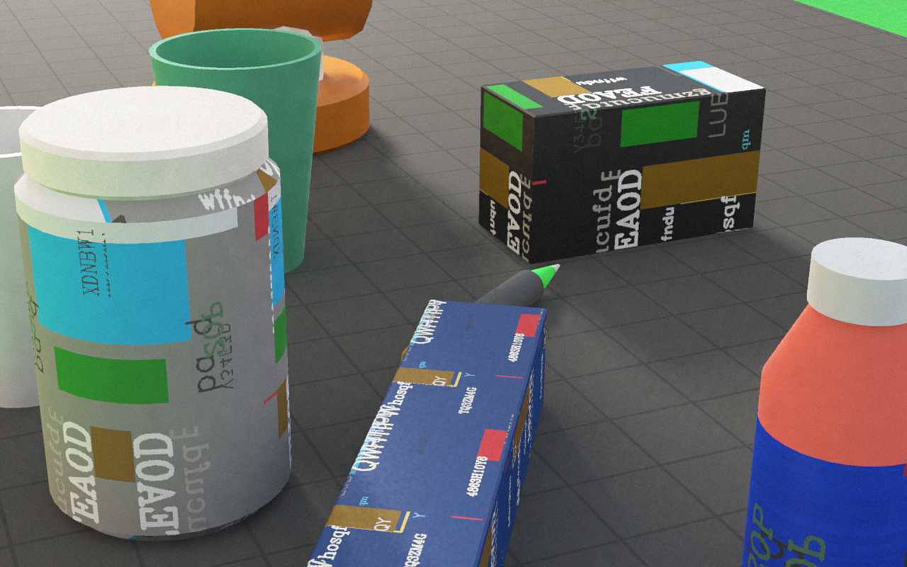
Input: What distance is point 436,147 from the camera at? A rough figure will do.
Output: 34 inches
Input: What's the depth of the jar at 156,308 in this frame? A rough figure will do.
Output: 17 inches
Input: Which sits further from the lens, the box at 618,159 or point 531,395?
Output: The box at 618,159
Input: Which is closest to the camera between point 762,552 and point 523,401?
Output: Point 762,552
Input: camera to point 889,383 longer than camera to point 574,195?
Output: No
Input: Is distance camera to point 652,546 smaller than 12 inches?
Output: No
